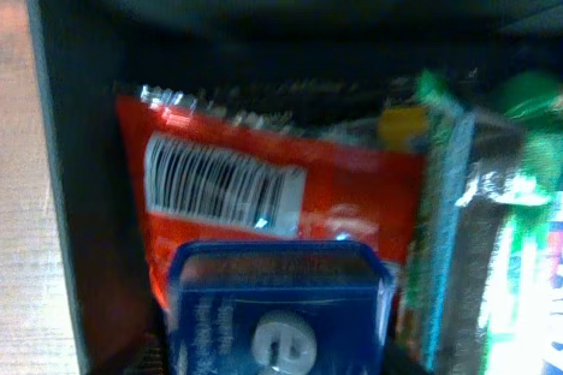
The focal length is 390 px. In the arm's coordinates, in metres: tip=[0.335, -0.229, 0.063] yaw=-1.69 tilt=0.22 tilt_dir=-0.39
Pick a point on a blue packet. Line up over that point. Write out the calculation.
Blue packet: pixel (278, 314)
Spot straight below the gripper: (254, 355)
Offset right in the image ≈ 0.004 m
Offset up in the image ≈ 0.019 m
Image right, in the arm's axes = (cos(yaw), sin(yaw)) = (cos(-1.69), sin(-1.69)) = (-0.119, -0.993)
Image up, in the arm's axes = (-sin(yaw), cos(yaw)) = (0.993, -0.119)
Move = offset right × image right + offset up × image up = 0.004 × (-0.119, -0.993) + 0.019 × (0.993, -0.119) = (0.018, -0.006) m
Target = tip + move = (0.335, -0.229) + (0.018, -0.006) = (0.353, -0.235) m
Distance to move = √(0.018² + (-0.006)²) = 0.019 m
Already lined up (within 0.02 m)? 0.019 < 0.02, so yes
